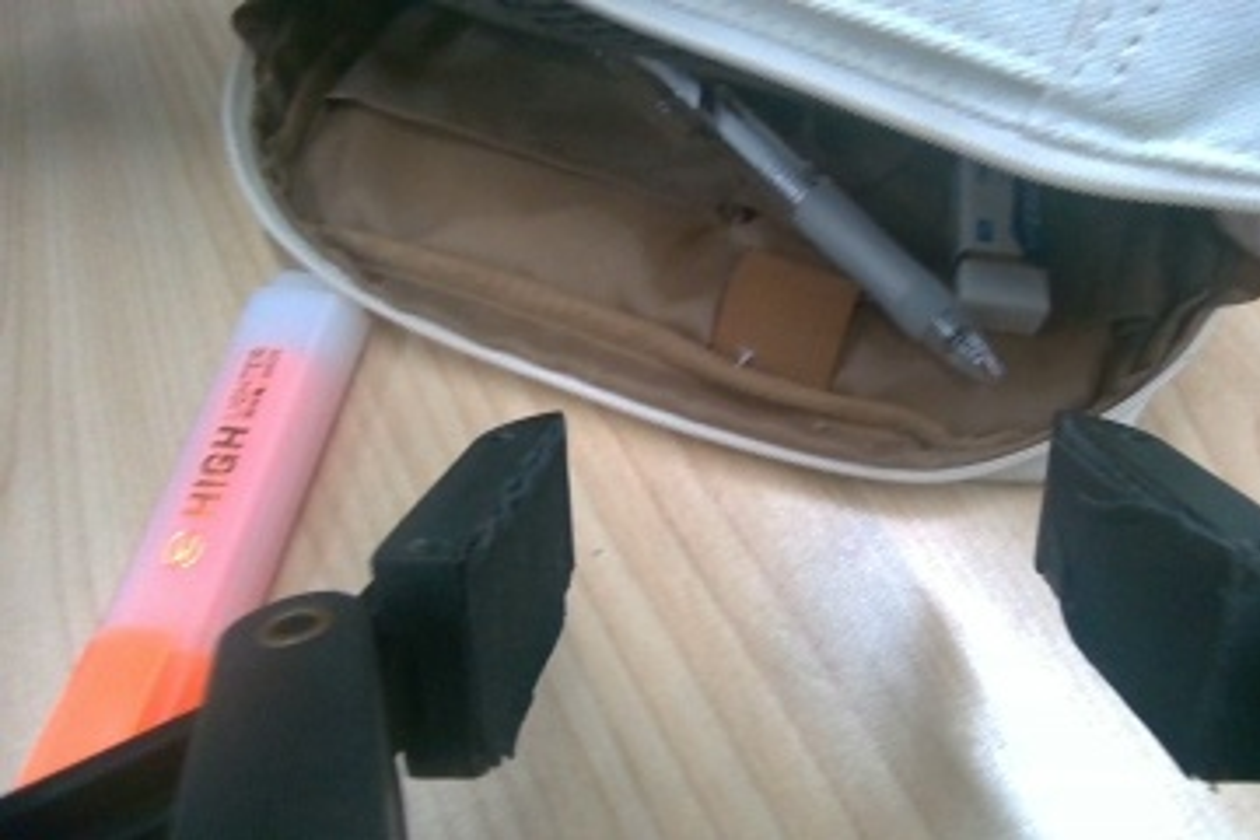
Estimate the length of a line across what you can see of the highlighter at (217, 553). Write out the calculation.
True size: about 2.4 cm
Edges: (150, 521), (270, 579)
Size in the image = sqrt((270 - 150)^2 + (579 - 521)^2) = 133 px
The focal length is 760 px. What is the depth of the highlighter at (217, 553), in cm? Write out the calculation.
Distance from the camera = focal length * true size / size in the image = 760 * 2.4 / 133 = 13.7 cm
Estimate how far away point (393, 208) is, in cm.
17.4
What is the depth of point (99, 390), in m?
0.171
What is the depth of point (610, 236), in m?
0.169
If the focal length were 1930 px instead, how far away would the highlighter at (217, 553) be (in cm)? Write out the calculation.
Distance from the camera = focal length * true size / size in the image = 1930 * 2.4 / 133 = 34.8 cm
